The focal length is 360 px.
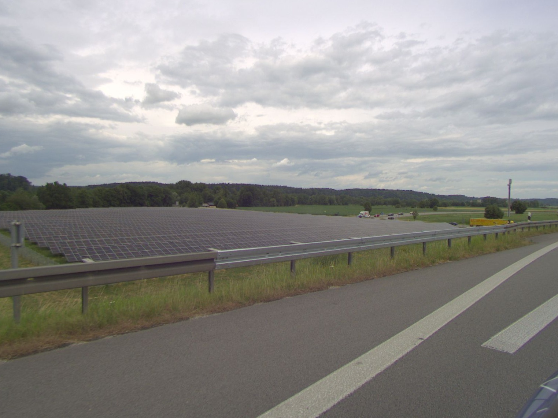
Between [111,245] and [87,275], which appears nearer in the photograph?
[87,275]

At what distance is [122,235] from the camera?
71291 millimetres

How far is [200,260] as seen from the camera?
200 ft

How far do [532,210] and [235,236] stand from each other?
5191cm

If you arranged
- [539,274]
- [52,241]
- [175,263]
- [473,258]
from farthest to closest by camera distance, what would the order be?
[52,241], [175,263], [473,258], [539,274]

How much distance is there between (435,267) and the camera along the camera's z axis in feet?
29.9

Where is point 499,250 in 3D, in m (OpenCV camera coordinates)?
(7.40, 1.36, 12.69)

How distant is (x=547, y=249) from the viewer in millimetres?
13354

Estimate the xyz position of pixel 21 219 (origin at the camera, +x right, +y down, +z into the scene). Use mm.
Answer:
(-3366, 128, 4579)

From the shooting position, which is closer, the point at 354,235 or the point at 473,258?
the point at 354,235

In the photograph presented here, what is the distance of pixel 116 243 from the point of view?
199 feet

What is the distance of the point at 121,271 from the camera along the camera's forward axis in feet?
164

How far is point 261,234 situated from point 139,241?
2365 centimetres

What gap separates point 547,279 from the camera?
25.9ft

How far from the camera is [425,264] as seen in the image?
30.8 ft

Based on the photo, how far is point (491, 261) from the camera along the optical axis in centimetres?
1044

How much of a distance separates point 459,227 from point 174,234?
63.9 metres

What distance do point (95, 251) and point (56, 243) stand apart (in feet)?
56.6

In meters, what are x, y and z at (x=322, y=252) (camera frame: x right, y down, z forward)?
(0.88, 0.87, 7.57)

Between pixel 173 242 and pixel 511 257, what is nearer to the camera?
pixel 511 257

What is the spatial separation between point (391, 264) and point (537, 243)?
10.3m

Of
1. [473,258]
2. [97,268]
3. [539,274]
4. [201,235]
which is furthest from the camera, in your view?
[201,235]

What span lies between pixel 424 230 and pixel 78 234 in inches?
2757
